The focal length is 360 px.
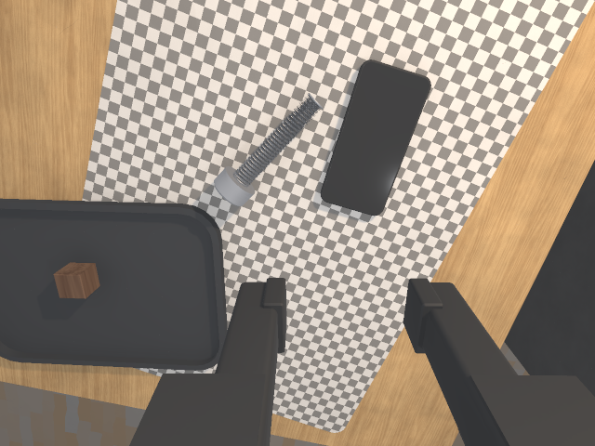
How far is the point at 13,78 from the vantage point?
35.3cm

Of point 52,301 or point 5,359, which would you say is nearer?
point 52,301

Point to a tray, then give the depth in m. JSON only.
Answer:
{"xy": [135, 296], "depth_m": 0.427}

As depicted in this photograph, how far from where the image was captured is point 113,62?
34.3 cm

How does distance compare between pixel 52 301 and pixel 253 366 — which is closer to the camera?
pixel 253 366

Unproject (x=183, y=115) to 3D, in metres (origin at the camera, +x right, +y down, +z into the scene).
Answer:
(-0.113, -0.107, 0.357)

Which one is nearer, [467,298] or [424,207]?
[424,207]

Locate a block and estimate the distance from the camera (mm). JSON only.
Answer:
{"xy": [76, 280], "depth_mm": 388}

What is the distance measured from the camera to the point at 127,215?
0.39 meters

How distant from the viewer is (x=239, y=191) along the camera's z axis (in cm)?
34.3

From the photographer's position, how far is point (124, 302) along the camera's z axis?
43.1 cm

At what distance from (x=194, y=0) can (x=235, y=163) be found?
15.0 cm

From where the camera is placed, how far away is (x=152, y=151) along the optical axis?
0.37 meters

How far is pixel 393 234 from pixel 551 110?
188 millimetres

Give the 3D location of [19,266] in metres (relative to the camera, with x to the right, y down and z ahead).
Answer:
(-0.324, 0.051, 0.420)

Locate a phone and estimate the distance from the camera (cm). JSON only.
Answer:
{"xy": [374, 137], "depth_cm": 34.8}

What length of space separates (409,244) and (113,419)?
1522 millimetres

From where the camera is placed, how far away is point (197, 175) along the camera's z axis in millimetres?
377

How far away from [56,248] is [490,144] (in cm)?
48.0

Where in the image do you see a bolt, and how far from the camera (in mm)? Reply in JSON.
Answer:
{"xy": [242, 178], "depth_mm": 350}

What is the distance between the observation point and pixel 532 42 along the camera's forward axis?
1.055 feet
